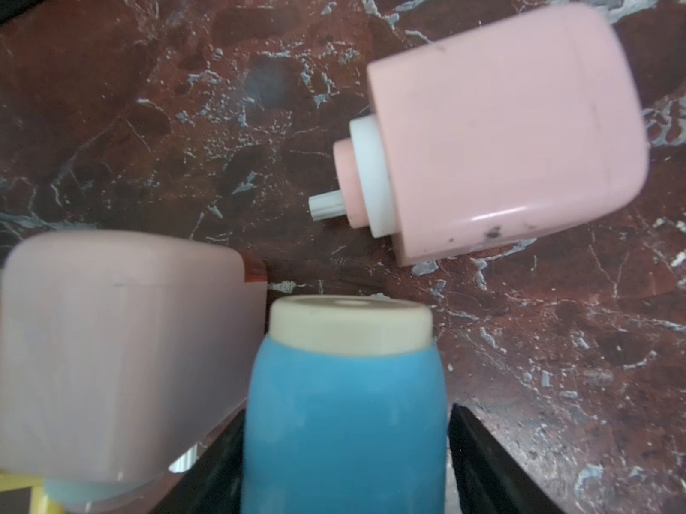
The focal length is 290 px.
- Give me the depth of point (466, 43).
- Point (466, 43) sits 2.9 inches from the camera.
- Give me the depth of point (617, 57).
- Point (617, 57) sits 2.6 inches from the camera.
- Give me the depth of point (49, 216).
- Point (49, 216) sits 7.0 inches from the camera.
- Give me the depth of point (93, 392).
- Point (93, 392) sits 3.1 inches from the camera.
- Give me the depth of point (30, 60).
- Point (30, 60) sits 7.4 inches from the camera.
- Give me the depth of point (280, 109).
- Point (280, 109) sits 6.4 inches from the camera.
